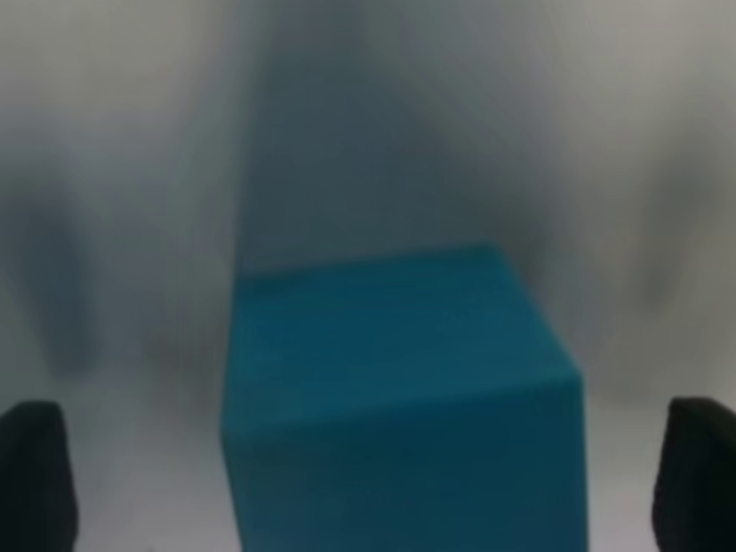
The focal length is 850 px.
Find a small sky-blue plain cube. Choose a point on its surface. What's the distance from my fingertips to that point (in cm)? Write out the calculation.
Where the fingertips would meet: at (377, 427), depth ≈ 12.4 cm
Small sky-blue plain cube: at (401, 417), depth ≈ 9.4 cm
Ahead = object depth - fingertip depth = 9.4 - 12.4 = -3.0 cm
Right of the fingertips ≈ 0.2 cm
Down from the fingertips ≈ -0.8 cm
Total distance = √(ahead² + right² + down²) = √((-3.0)² + 0.2² + (-0.8)²) = 3.1 cm
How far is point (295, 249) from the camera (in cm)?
12.7
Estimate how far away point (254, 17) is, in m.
0.117
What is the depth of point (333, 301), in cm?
11.9
